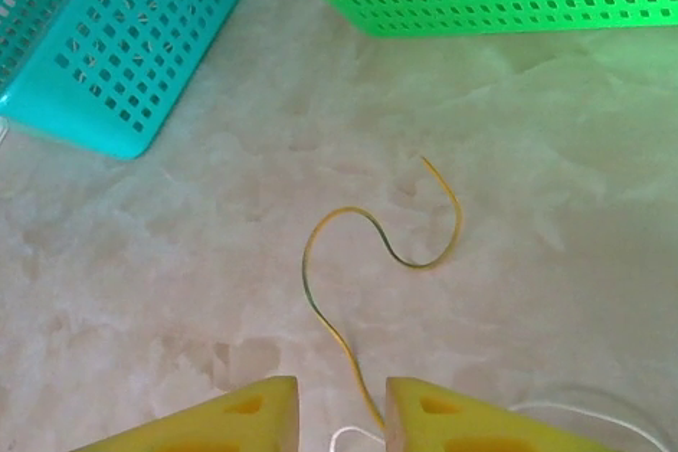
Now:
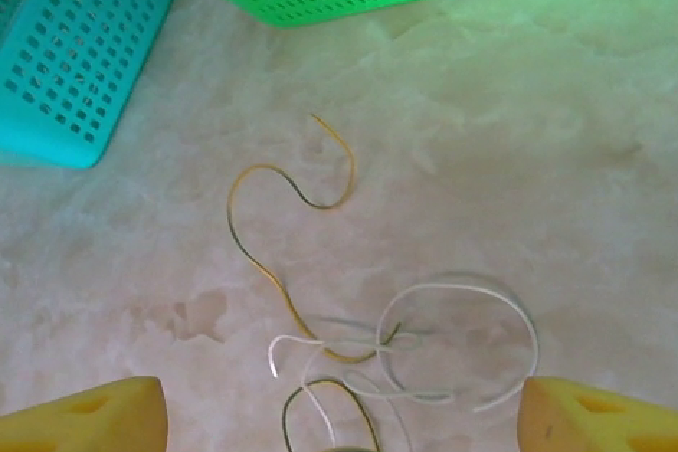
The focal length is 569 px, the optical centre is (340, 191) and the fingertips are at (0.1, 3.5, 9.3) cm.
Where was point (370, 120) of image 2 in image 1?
[480, 167]
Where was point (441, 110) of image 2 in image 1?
[575, 172]
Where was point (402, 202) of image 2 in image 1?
[516, 280]
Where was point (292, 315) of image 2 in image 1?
[362, 393]
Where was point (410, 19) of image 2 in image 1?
[540, 53]
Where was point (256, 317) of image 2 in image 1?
[316, 384]
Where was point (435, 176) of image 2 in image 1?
[562, 255]
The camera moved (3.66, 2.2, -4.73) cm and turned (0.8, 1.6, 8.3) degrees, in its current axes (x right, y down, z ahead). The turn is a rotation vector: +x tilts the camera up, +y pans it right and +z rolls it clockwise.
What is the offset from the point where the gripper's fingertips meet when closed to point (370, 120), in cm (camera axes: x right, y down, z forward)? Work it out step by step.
Match in image 1: (480, 167)
Lens distortion: small
Without the rotation = (480, 167) rotated by (-0.8, -1.6, -8.3) degrees = (459, 156)
Disparity in x = 459 - 370 = 89 px
Pixels from centre = 459 - 340 = 119 px
Depth = (focal length * move right - pixels from centre * move ahead) / disparity = (569 * 3.66 - 119 * (-4.73)) / 89 = (2082.54 - (-562.87)) / 89 = 2645.41 / 89 = 29.7 cm
Right of the camera = (x - centre x) * depth / focal length = (370 - 340) * 29.7 / 569 = 1.6 cm
Down from the camera = (y - centre y) * depth / focal length = (120 - 191) * 29.7 / 569 = -3.7 cm
From the fingertips = (right, down, depth) - fingertips = (1.6, -3.7, 29.7) - (0.1, 3.5, 9.3) = (1.5, -7.2, 20.4) cm
Between the fingers? no
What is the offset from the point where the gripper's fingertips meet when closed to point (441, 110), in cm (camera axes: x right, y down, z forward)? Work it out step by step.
Match in image 1: (575, 172)
Lens distortion: small
Without the rotation = (575, 172) rotated by (-0.8, -1.6, -8.3) degrees = (552, 148)
Disparity in x = 552 - 441 = 111 px
Pixels from centre = 552 - 340 = 212 px
Depth = (focal length * move right - pixels from centre * move ahead) / disparity = (569 * 3.66 - 212 * (-4.73)) / 111 = (2082.54 - (-1002.76)) / 111 = 3085.3 / 111 = 27.8 cm
Right of the camera = (x - centre x) * depth / focal length = (441 - 340) * 27.8 / 569 = 4.9 cm
Down from the camera = (y - centre y) * depth / focal length = (110 - 191) * 27.8 / 569 = -4.0 cm
From the fingertips = (right, down, depth) - fingertips = (4.9, -4.0, 27.8) - (0.1, 3.5, 9.3) = (4.8, -7.5, 18.5) cm
Between the fingers? no
